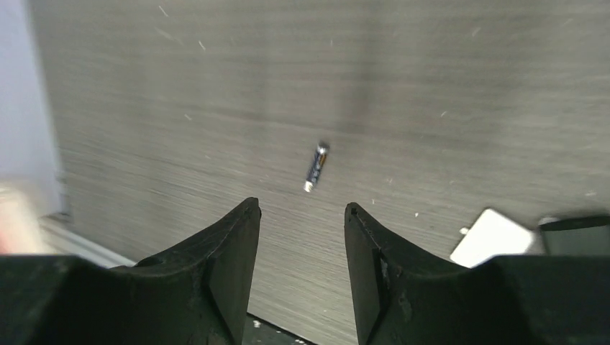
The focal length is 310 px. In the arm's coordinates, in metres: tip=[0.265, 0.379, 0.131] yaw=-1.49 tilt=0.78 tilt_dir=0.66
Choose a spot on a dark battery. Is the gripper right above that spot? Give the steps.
Dark battery: at (321, 154)
Going straight down, the gripper lands at: (370, 163)
Gap right in the picture ≈ -0.042 m
Gap up in the picture ≈ 0.003 m
Picture right, in the arm's axes = (cos(yaw), sin(yaw)) = (cos(-1.49), sin(-1.49)) = (0.081, -0.997)
Picture up, in the arm's axes = (-sin(yaw), cos(yaw)) = (0.997, 0.081)
Move = gap right × picture right + gap up × picture up = -0.042 × (0.081, -0.997) + 0.003 × (0.997, 0.081) = (0.000, 0.042) m
Target = tip + move = (0.265, 0.379) + (0.000, 0.042) = (0.265, 0.421) m
Length of the move = √(0.000² + 0.042²) = 0.042 m
Lined up (within 0.02 m)? 0.042 ≥ 0.02, so no
